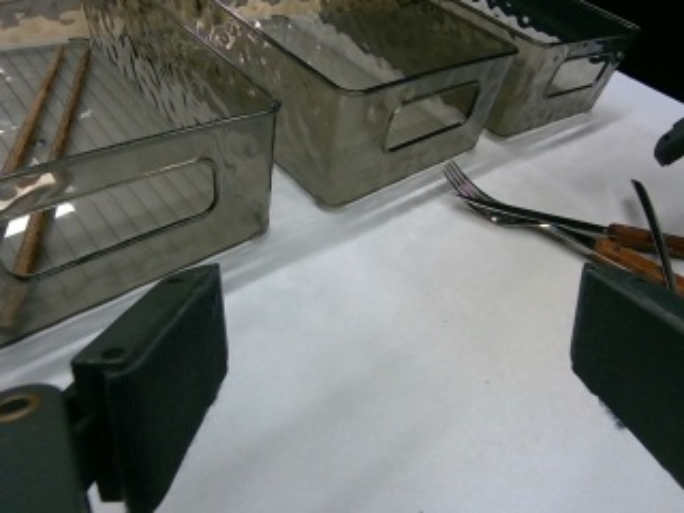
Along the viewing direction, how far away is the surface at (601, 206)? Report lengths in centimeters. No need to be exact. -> 32cm
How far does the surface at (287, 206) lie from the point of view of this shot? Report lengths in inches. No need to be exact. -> 11in
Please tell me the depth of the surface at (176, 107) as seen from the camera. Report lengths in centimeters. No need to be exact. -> 29cm
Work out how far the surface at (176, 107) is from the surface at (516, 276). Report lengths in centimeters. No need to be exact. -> 23cm
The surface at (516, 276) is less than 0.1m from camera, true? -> no
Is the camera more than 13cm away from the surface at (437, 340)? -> yes
